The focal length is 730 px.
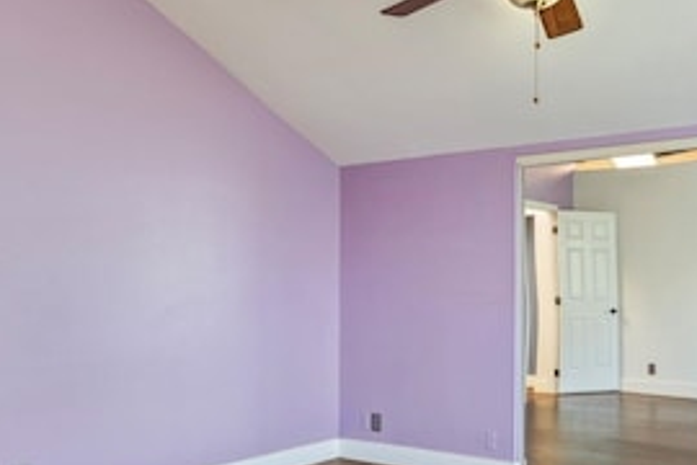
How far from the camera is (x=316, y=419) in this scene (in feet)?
17.3

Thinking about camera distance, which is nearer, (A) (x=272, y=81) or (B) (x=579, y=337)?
(A) (x=272, y=81)

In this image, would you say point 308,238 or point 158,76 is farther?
point 308,238

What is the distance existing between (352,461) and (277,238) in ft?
5.61

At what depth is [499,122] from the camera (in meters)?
4.51

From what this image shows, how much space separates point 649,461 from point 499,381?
1224 mm

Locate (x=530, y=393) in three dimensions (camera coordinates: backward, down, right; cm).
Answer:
(-562, 130, 147)

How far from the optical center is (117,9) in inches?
169

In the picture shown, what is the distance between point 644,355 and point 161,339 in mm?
4027

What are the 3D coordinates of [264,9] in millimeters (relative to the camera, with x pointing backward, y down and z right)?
(-4162, -1184, -424)

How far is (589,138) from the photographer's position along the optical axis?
4343 mm

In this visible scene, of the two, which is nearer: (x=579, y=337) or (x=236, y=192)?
(x=236, y=192)

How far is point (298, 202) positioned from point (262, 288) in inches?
27.2

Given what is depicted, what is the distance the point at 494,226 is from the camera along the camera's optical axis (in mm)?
4753

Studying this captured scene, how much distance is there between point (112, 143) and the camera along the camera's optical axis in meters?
4.21

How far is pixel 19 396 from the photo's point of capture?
3.74 meters

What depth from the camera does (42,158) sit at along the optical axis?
3.91 m

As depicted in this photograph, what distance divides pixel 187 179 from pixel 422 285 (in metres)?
1.70

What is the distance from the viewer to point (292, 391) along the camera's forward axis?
16.8 ft

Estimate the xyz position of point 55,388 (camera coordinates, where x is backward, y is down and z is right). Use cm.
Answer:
(-388, 82, -147)

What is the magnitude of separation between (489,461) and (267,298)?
1837 millimetres
